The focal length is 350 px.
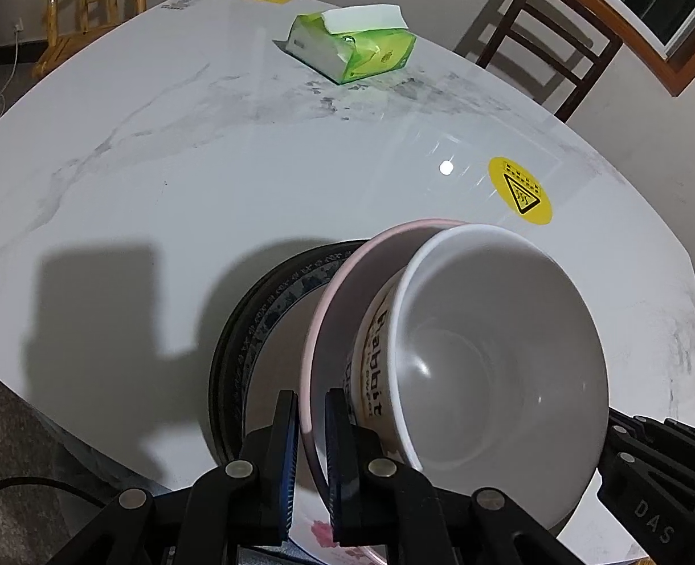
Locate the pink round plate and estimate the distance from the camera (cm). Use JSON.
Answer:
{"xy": [335, 317], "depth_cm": 13.2}

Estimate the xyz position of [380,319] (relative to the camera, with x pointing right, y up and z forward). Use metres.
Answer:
(0.010, -0.011, 0.105)

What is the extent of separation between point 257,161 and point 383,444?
0.810 ft

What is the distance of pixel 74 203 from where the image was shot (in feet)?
0.685

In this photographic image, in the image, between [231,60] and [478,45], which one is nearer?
[231,60]

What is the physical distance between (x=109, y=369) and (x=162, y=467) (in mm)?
68

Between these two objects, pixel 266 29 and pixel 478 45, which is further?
pixel 478 45

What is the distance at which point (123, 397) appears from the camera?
6.60 inches

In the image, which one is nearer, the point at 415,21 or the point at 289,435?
the point at 289,435

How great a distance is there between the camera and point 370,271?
0.136 meters

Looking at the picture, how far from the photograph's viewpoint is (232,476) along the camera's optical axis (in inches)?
2.69

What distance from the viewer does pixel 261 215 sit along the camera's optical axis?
249 mm

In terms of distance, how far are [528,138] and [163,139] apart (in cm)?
47.8

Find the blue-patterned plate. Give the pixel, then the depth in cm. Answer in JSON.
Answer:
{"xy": [261, 317], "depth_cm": 18.3}

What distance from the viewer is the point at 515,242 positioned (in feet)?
0.447

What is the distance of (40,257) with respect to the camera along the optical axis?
0.183 metres

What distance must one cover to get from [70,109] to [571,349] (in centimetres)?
45.9

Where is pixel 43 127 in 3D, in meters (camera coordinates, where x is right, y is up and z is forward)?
(-0.302, 0.170, 0.229)

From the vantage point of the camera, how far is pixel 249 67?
334 mm
